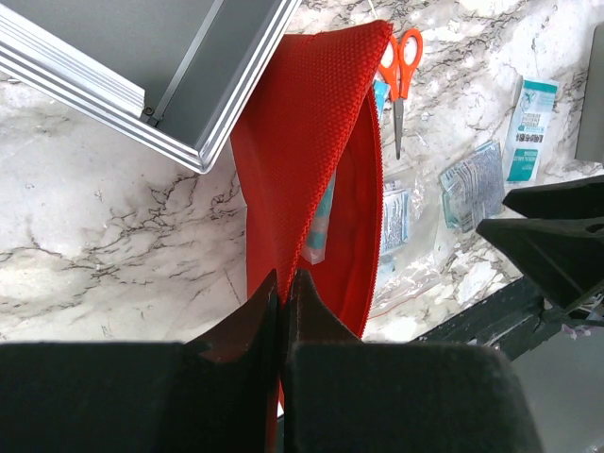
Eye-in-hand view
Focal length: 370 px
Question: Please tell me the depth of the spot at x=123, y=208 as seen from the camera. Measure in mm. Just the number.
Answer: 212

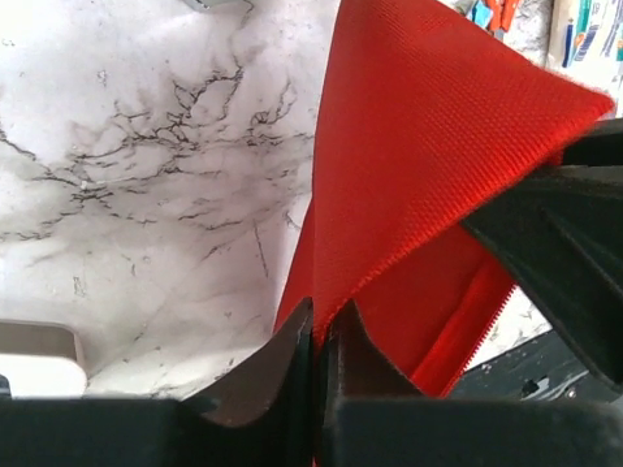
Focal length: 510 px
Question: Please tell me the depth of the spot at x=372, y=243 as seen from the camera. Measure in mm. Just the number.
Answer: 114

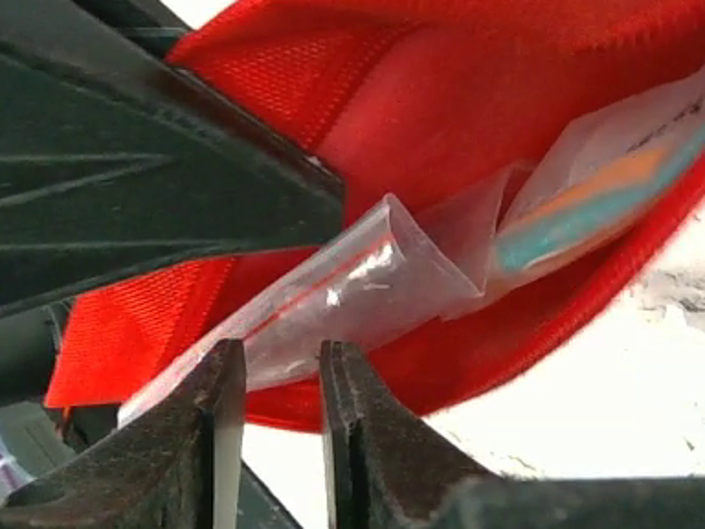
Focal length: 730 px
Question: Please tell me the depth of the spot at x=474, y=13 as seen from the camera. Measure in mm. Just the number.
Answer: 88

